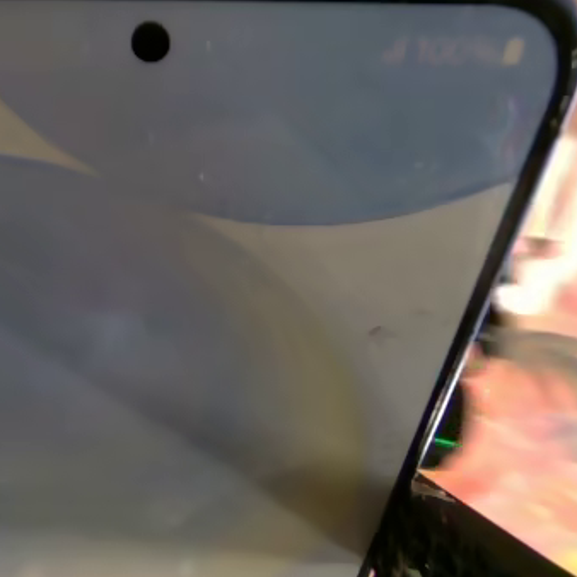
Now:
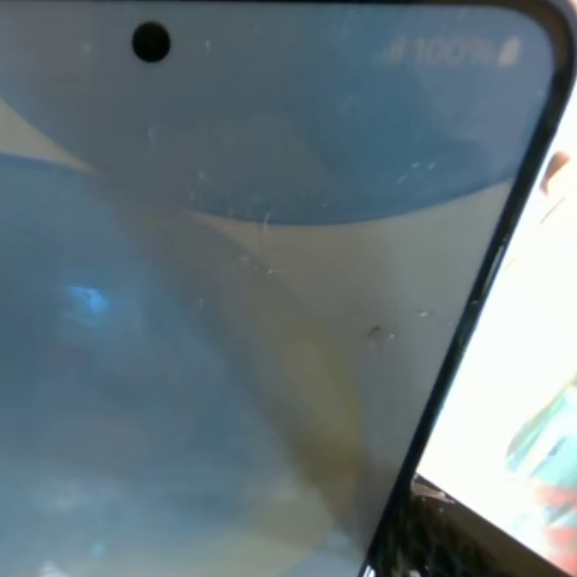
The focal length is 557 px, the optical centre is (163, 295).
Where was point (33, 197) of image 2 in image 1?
moved
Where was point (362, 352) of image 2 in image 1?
moved
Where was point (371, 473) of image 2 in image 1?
moved
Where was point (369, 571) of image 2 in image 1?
moved
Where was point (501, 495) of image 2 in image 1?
out of view
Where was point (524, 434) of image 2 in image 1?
out of view
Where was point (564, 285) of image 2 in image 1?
out of view
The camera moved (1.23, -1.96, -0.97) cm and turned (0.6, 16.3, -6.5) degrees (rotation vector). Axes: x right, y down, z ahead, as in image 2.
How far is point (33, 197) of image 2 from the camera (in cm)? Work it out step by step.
Match in image 1: it moved, so can't triangulate
Depth by eye ≈ 6.3 cm
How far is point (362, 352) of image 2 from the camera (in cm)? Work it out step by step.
Match in image 1: it moved, so can't triangulate
Depth by eye ≈ 7.3 cm
